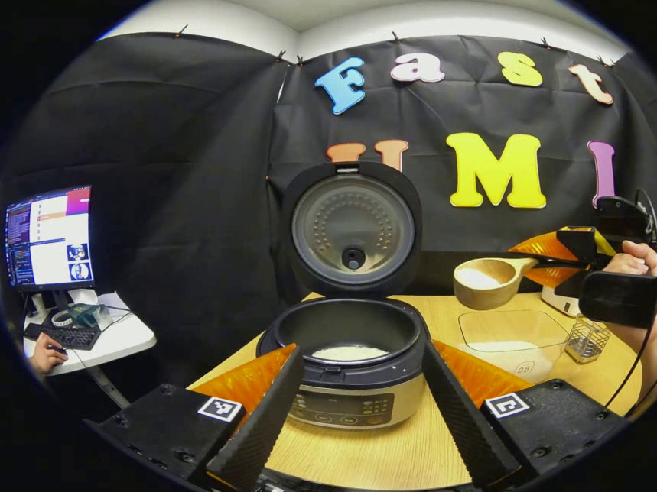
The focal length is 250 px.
Range to the spot at 310,85?

It's roughly 89.1cm from the lens.

Range to the spot at 347,230?

The spot at 347,230 sits about 37.1cm away.

the spot at 476,212 or the rice cooker at 352,366 nearer to camera

The rice cooker at 352,366 is closest.

From where this photo was taken, how far away is the spot at 297,276?

I'd estimate 40.8cm.

Is the spot at 353,113 out past 200cm from the camera? Write 1 for yes and 0 for no.

0

Is the spot at 524,183 or is the spot at 213,200 the farther one from the camera?

The spot at 213,200 is the farther one.

